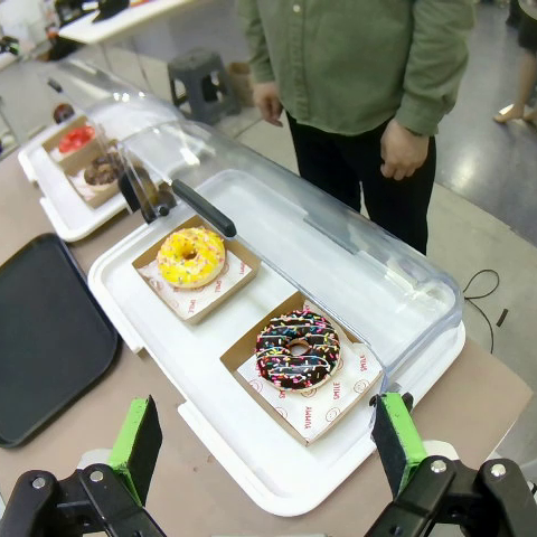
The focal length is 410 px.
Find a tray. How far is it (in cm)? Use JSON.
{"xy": [37, 336], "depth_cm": 52.0}
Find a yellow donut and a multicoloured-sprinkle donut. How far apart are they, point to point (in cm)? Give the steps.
Yellow donut: pixel (191, 256), depth ~ 53.3 cm
Multicoloured-sprinkle donut: pixel (305, 330), depth ~ 43.1 cm
Gap across the image ~ 17.2 cm
Depth gap = 53.3 - 43.1 = 10.2 cm
Total distance = sqrt(gap across the image**2 + depth gap**2) = sqrt(17.2**2 + 10.2**2) = 20.0 cm
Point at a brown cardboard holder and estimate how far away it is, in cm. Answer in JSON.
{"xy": [147, 257], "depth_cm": 55.3}
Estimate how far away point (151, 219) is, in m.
0.574
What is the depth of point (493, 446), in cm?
36.5
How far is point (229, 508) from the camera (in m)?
0.366
